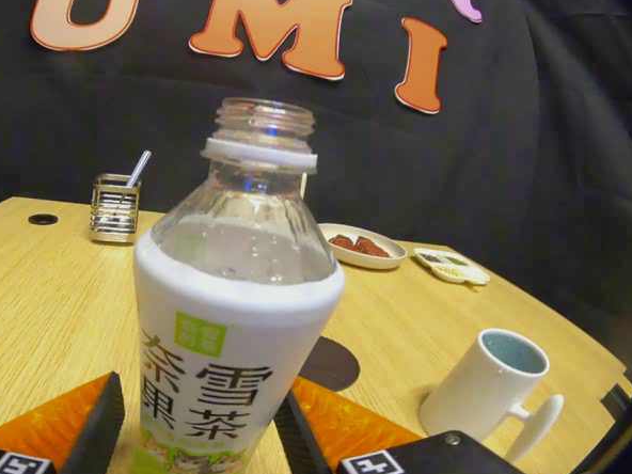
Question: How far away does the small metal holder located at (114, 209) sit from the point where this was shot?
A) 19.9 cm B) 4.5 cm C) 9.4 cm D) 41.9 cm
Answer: D)

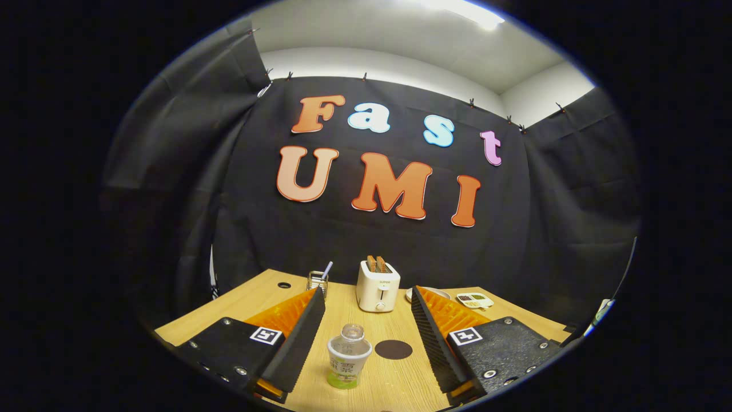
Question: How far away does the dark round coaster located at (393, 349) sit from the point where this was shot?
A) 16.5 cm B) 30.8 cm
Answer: B)

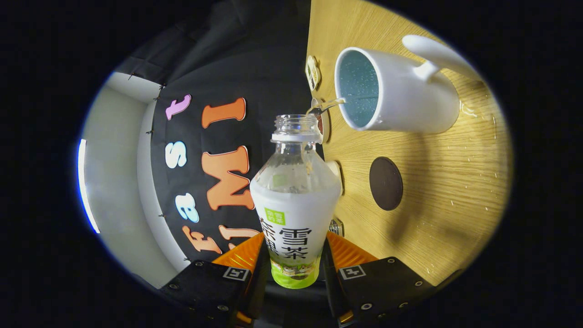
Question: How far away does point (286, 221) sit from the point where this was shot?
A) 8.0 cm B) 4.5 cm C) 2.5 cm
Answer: A)

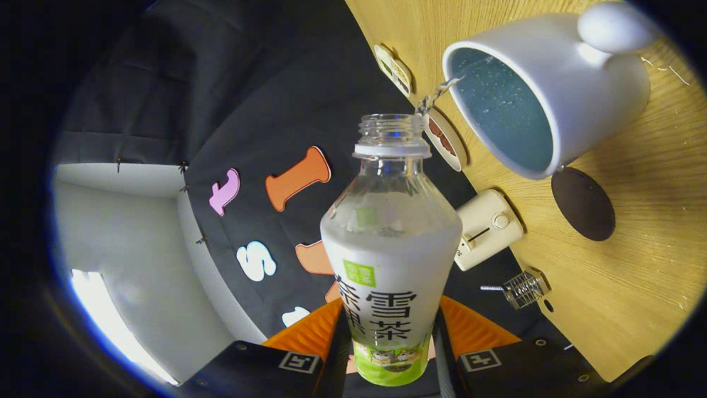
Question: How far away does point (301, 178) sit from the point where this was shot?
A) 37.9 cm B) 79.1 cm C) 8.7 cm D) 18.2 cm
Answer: B)

